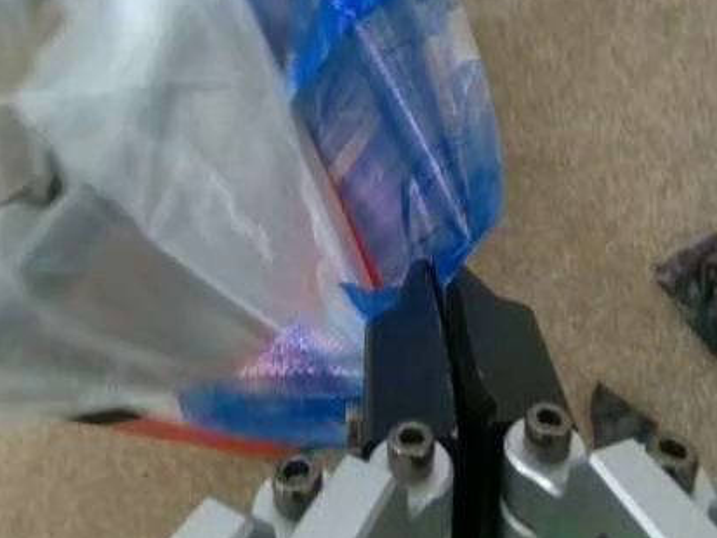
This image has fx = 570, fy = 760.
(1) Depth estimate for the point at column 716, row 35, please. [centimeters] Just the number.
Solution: 37.5
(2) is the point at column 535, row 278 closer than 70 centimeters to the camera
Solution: yes
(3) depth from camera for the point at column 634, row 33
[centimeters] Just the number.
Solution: 39.5
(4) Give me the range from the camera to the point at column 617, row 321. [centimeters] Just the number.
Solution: 34.3
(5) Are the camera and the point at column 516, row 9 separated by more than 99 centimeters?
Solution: no
